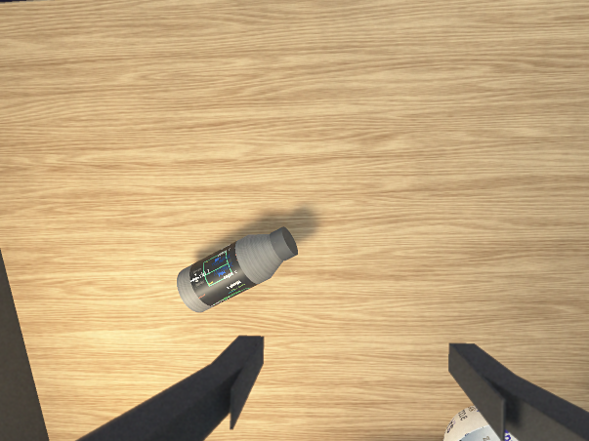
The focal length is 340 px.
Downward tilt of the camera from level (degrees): 74
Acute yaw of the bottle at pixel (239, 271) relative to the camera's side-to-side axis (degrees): 30
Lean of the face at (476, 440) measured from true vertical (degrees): 90
